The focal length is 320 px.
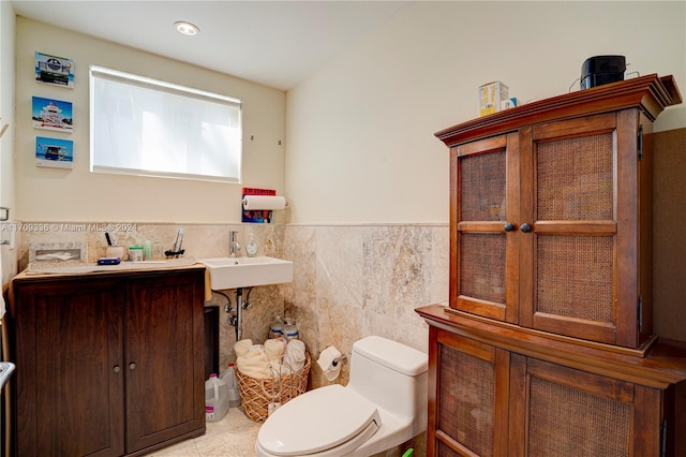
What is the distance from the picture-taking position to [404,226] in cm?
184

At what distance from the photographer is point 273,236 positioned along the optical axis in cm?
294

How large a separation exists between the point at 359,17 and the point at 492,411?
212cm

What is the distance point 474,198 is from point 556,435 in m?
0.77

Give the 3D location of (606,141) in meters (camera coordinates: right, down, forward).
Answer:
(0.71, -0.24, 0.88)

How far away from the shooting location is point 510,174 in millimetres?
1066

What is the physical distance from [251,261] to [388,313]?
1.28m

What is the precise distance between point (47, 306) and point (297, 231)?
5.42 feet

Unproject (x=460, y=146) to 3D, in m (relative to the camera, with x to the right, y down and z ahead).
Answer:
(0.46, -0.32, 1.26)

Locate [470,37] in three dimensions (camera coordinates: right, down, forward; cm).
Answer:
(62, -93, 157)

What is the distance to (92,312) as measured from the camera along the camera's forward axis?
1796 mm

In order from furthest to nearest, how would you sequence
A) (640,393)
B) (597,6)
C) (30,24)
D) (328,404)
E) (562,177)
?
(30,24), (328,404), (597,6), (562,177), (640,393)

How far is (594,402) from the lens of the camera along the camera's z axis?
865 mm

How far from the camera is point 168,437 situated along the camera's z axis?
78.5 inches

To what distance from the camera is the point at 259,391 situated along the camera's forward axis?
2.23 metres

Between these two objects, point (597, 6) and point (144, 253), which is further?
point (144, 253)

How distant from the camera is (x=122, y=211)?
7.63 feet

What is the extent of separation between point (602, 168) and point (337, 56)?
205 centimetres

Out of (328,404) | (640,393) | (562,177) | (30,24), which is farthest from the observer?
(30,24)

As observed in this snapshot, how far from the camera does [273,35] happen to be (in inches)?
85.0

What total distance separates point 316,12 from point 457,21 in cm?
82

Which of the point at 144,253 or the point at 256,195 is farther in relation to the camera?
the point at 256,195

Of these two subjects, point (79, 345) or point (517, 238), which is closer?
point (517, 238)
